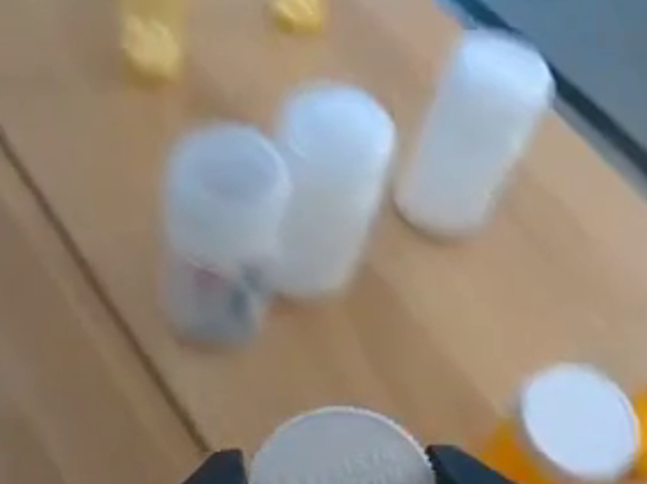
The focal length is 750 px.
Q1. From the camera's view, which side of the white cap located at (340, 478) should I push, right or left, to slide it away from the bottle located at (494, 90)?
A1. Right.

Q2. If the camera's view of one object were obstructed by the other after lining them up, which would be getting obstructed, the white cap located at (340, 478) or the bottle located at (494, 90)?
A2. The bottle.

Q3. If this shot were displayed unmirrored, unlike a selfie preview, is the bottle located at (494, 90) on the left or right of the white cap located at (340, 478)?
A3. Right.

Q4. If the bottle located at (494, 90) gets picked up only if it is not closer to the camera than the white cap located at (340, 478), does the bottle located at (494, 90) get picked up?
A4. Yes.

